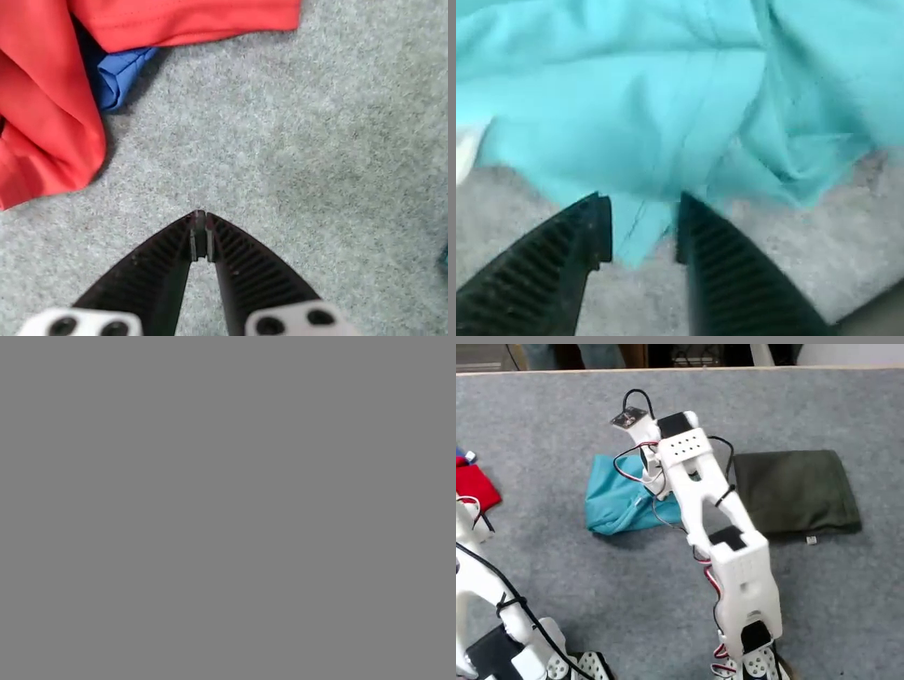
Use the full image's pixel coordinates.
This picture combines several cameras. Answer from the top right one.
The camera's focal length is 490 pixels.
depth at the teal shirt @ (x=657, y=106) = 16 centimetres
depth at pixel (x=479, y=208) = 18 centimetres
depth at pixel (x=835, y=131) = 16 centimetres
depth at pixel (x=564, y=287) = 10 centimetres
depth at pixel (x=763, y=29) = 15 centimetres
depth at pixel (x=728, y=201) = 18 centimetres
